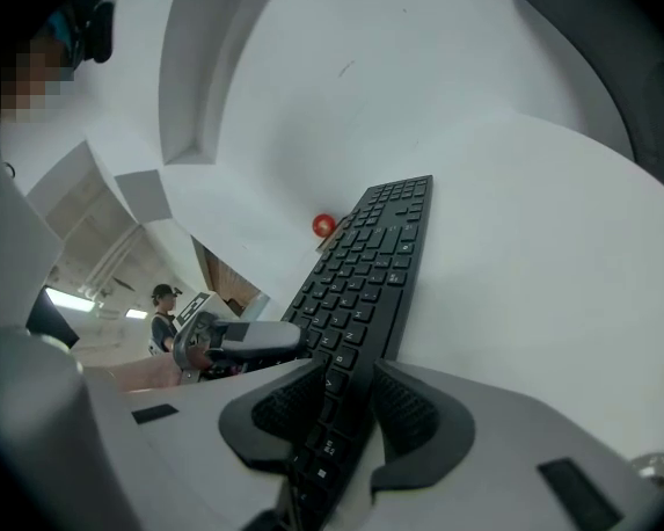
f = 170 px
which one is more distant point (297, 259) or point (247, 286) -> point (247, 286)
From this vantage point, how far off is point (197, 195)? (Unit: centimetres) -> 63 centimeters
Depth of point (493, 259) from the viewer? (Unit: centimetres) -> 12 centimeters
